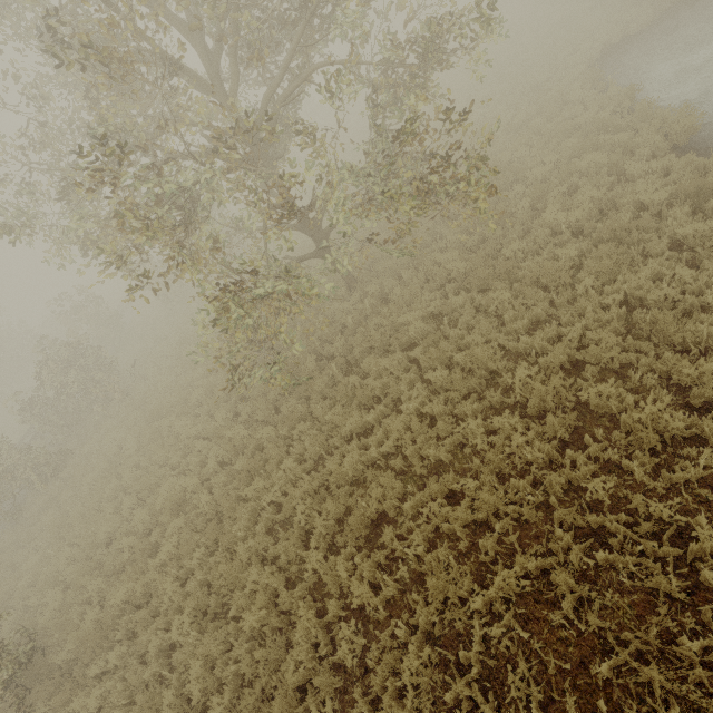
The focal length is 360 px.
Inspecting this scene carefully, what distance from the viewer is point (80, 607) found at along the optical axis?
29.7ft

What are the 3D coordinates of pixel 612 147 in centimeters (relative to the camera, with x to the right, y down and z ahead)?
(724, -591, 1009)

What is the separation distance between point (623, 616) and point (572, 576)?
61cm

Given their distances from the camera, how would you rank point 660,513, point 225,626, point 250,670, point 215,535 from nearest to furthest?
point 660,513
point 250,670
point 225,626
point 215,535

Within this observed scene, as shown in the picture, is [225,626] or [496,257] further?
[496,257]

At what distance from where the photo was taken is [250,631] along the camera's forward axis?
6.43 m

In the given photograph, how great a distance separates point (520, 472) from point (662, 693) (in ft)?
9.11

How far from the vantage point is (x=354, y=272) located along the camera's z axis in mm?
12953

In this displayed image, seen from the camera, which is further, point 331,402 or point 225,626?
point 331,402

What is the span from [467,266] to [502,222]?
2.22 m

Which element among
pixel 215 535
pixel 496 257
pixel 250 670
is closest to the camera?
pixel 250 670

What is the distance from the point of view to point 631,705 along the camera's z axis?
12.7ft

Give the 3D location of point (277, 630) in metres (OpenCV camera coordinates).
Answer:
(-1.41, 4.90, 6.39)

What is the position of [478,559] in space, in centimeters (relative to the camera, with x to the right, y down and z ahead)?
(188, 313, 548)

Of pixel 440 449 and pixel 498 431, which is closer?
pixel 498 431

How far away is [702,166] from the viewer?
25.9 feet

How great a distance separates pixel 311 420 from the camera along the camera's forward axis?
9266mm

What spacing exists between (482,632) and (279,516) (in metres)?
4.62

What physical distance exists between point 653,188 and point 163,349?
65.0 ft

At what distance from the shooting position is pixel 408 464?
23.6ft

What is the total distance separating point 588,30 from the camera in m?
16.3

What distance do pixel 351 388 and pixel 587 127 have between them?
1145cm

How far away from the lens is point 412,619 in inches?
203
